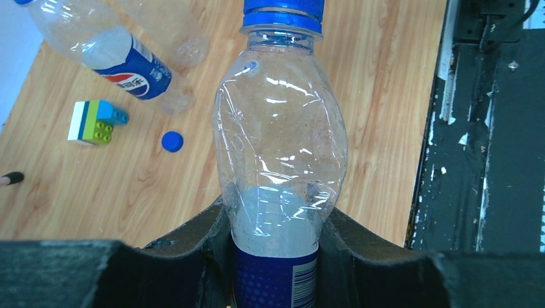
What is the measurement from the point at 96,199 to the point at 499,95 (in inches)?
22.38

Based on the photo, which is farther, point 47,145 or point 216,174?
point 47,145

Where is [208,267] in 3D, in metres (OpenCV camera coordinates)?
(-0.016, 0.026, 0.064)

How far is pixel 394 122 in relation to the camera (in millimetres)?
347

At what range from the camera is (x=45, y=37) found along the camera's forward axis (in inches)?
10.02

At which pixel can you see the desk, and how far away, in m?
(385, 97), 0.356 m

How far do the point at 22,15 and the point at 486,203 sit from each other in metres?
0.81

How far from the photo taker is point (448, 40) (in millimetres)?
355

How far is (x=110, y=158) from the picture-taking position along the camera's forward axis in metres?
0.44

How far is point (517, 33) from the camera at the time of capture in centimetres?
33.1

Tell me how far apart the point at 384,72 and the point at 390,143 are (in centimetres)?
9.8

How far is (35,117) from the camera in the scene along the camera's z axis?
19.69 inches

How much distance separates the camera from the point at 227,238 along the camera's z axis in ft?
0.30

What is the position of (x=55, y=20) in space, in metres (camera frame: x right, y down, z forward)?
(-0.198, -0.122, 0.246)

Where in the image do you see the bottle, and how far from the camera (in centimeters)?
(279,128), 9.3 centimeters

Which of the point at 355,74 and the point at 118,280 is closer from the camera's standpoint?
the point at 118,280

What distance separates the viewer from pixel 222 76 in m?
0.42

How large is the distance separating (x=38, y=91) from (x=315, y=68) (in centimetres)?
62.5

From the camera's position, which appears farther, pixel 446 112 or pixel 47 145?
pixel 47 145
